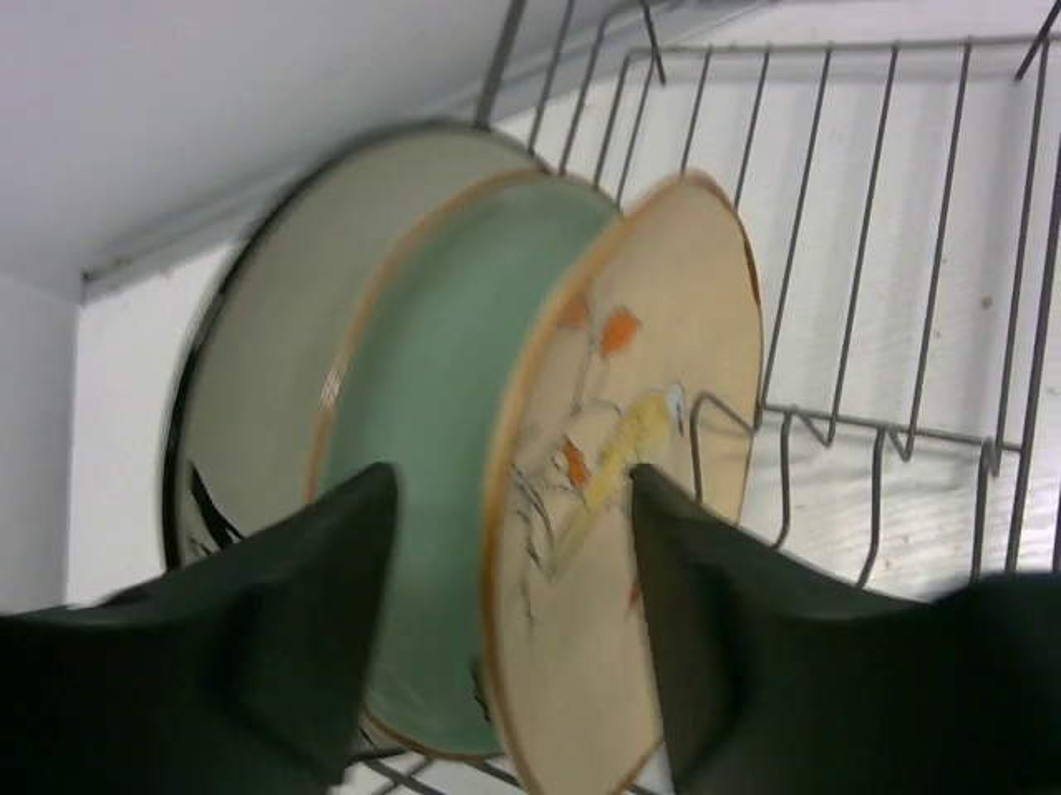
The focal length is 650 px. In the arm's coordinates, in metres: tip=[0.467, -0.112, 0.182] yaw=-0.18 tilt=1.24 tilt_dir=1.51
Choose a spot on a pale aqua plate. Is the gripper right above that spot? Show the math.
Pale aqua plate: pixel (469, 277)
Going straight down, the gripper lands at: (515, 480)
Offset right in the image ≈ -0.014 m
Offset up in the image ≈ 0.058 m
Image right, in the arm's axes = (cos(yaw), sin(yaw)) = (cos(-0.18), sin(-0.18)) = (0.984, -0.179)
Image up, in the arm's axes = (-sin(yaw), cos(yaw)) = (0.179, 0.984)
Move = offset right · image right + offset up · image up = -0.014 · (0.984, -0.179) + 0.058 · (0.179, 0.984) = (-0.003, 0.060) m
Goal = tip + move = (0.467, -0.112) + (-0.003, 0.060) = (0.464, -0.052) m
Length of the move = √((-0.003)² + 0.060²) = 0.060 m
Lined up (within 0.02 m)? 0.060 ≥ 0.02, so no
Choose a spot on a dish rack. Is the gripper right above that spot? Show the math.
Dish rack: pixel (886, 169)
Going straight down, the gripper lands at: (515, 480)
Offset right in the image ≈ 0.130 m
Offset up in the image ≈ 0.178 m
Image right, in the arm's axes = (cos(yaw), sin(yaw)) = (cos(-0.18), sin(-0.18)) = (0.984, -0.179)
Image up, in the arm's axes = (-sin(yaw), cos(yaw)) = (0.179, 0.984)
Move = offset right · image right + offset up · image up = 0.130 · (0.984, -0.179) + 0.178 · (0.179, 0.984) = (0.160, 0.152) m
Goal = tip + move = (0.467, -0.112) + (0.160, 0.152) = (0.627, 0.040) m
Length of the move = √(0.160² + 0.152²) = 0.221 m
Lined up (within 0.02 m)? 0.221 ≥ 0.02, so no
